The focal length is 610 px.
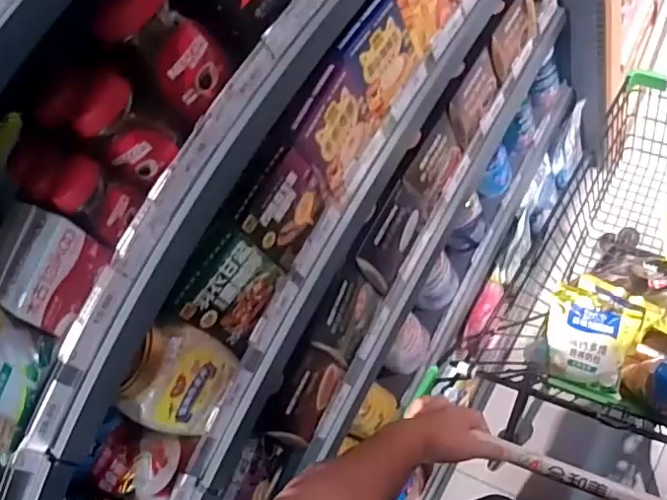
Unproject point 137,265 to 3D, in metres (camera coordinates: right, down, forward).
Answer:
(-0.197, 0.013, 0.591)

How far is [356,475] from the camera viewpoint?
550mm

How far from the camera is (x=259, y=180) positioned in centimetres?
72.7

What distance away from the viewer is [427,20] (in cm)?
89.3

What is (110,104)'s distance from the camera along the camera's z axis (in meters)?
0.522

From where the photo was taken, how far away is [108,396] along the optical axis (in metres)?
0.594

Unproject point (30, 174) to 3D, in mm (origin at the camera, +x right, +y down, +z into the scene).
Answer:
(-306, -77, 555)

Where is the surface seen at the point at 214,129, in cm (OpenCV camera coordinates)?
(-12.4, -12.2, 60.9)

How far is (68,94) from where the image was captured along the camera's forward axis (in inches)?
21.80

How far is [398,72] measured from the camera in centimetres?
87.6

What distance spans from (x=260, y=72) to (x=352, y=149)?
0.241 m

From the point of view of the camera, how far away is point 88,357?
57.1 cm

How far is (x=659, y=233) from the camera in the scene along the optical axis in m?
1.244
